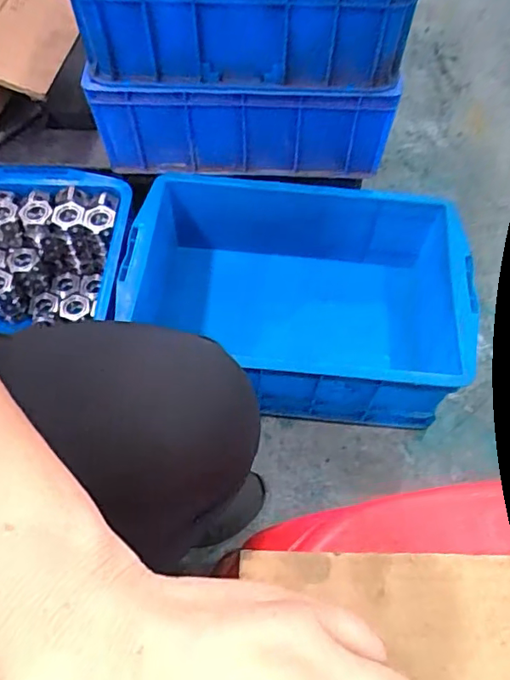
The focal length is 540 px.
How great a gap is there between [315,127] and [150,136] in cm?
23.0

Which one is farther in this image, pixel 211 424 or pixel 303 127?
pixel 303 127

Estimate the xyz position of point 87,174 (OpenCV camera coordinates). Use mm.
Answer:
(-254, -250, 821)

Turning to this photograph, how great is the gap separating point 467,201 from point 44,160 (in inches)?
29.03

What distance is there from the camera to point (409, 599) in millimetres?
206

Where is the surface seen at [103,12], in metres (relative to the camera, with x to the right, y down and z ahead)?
(-0.173, -0.374, 0.621)

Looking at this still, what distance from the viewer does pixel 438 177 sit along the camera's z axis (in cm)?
104.1

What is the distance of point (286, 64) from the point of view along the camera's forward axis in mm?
654

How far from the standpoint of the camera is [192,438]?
31.6 centimetres

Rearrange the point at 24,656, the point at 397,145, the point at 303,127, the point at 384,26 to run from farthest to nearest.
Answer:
the point at 397,145 → the point at 303,127 → the point at 384,26 → the point at 24,656

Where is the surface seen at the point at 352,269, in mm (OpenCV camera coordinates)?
(159, -116, 891)

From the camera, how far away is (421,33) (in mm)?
1264

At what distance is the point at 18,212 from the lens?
78.7cm

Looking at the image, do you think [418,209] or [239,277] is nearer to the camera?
[418,209]

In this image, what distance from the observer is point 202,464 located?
0.316 m

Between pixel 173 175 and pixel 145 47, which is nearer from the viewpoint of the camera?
pixel 145 47

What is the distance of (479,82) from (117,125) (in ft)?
2.880

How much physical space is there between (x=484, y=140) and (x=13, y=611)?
1.206m

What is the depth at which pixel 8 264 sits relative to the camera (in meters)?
0.833

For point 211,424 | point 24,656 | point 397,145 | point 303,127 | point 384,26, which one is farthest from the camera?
point 397,145

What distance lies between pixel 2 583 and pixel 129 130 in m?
0.714

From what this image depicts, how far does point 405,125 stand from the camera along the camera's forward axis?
3.700 ft

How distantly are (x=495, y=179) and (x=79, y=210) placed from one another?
77.6 cm
